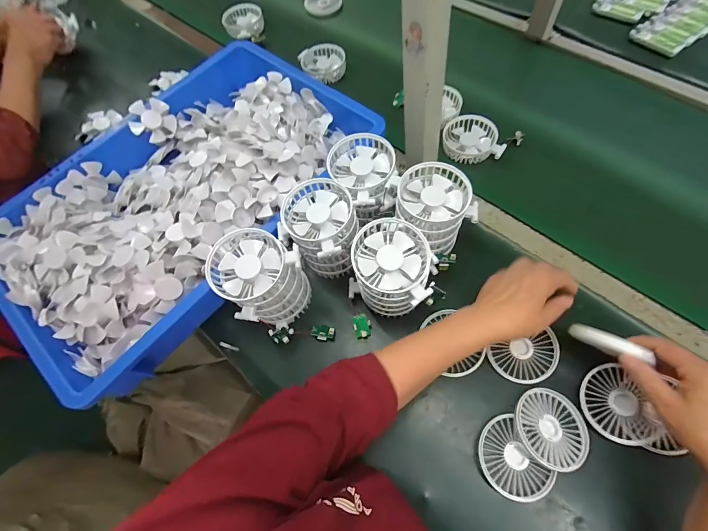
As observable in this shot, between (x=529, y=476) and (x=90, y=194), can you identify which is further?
(x=90, y=194)

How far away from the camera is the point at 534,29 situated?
703mm

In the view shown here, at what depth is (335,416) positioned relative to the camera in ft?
1.122

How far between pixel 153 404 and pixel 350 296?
2.319 feet

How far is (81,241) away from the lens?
0.504 m

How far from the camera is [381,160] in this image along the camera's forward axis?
481 mm

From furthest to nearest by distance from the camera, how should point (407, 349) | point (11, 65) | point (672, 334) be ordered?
point (11, 65) → point (672, 334) → point (407, 349)

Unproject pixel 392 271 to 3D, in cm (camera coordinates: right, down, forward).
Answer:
(4.8, 0.8, 40.7)

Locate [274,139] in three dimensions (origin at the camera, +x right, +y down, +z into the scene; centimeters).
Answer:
(-11.8, -19.2, 55.0)

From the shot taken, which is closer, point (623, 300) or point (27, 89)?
point (623, 300)

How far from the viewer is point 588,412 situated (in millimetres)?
388

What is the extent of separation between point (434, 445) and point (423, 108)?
42.8 cm

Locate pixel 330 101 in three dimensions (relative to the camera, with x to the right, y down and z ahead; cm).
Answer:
(-3.6, -28.3, 61.6)

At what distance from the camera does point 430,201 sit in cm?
43.4

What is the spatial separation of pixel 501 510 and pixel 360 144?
49.0 centimetres

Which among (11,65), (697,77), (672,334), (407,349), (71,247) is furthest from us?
(11,65)

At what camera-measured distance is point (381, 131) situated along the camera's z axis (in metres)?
0.555

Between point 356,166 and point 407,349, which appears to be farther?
point 356,166

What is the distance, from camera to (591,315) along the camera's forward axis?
17.61 inches

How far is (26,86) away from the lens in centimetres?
77.8

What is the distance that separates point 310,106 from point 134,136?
307 millimetres

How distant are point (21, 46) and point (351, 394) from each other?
37.97 inches

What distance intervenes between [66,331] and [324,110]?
0.504 m
